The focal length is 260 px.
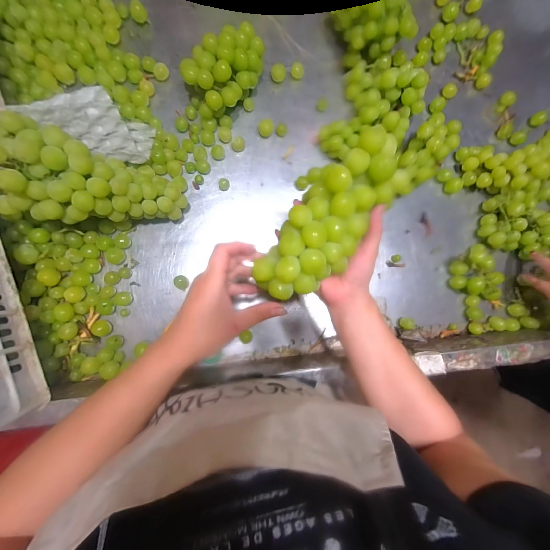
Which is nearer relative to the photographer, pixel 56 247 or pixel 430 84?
pixel 56 247

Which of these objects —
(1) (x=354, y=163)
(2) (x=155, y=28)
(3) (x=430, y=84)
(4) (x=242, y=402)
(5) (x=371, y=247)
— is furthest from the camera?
(3) (x=430, y=84)

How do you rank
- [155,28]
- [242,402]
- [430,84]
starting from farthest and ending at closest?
[430,84] → [155,28] → [242,402]

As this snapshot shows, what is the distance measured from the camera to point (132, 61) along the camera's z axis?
453 millimetres

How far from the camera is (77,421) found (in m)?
0.232

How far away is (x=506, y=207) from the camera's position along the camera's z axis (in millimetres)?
463

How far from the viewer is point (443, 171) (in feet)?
1.656

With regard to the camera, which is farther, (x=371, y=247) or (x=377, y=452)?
(x=371, y=247)

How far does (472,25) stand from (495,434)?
5.561ft

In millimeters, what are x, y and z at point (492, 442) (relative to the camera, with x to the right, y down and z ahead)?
(1095, 846, 1300)

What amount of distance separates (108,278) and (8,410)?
204 millimetres

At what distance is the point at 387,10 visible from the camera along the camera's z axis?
43.4 centimetres

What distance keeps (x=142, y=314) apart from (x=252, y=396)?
31.4 cm

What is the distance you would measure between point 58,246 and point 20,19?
37.9cm

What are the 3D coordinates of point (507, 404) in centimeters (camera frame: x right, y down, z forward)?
(118.9, 66.3, 131.8)

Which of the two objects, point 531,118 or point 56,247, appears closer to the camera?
point 56,247

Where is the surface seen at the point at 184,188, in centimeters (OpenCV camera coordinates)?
(-16.2, -15.4, 46.1)

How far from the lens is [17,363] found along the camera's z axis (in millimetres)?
330

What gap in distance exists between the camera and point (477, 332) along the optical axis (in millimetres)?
480

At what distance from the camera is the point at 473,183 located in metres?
0.483

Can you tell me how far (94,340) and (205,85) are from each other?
1.484ft

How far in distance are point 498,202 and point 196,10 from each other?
26.51 inches

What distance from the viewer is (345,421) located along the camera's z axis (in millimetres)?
192
